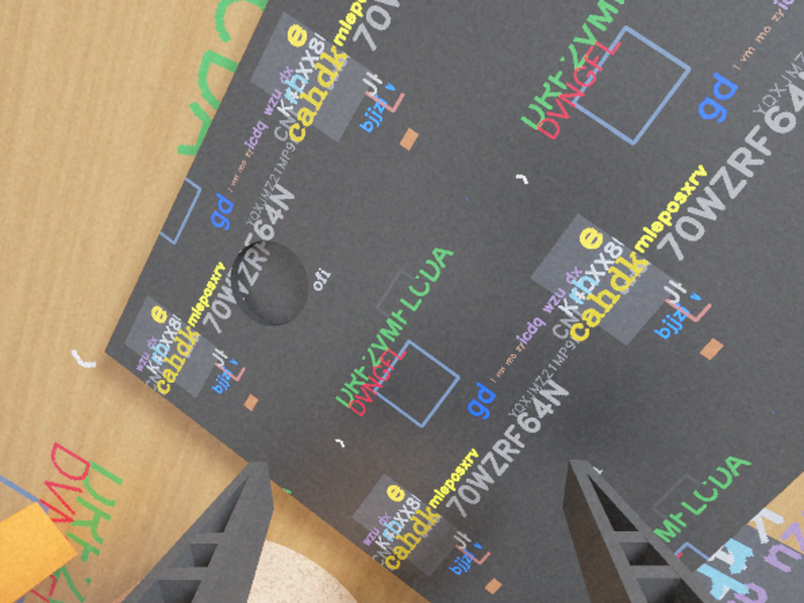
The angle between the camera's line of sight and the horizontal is 71 deg.
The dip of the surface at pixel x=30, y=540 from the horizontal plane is 90 deg.
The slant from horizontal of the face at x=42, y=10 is 0 deg.
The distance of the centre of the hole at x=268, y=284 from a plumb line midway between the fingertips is 7.0 cm.
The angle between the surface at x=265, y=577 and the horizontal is 86 deg.
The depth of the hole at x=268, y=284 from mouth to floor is 0.4 cm.
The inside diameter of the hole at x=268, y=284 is 2.6 cm.
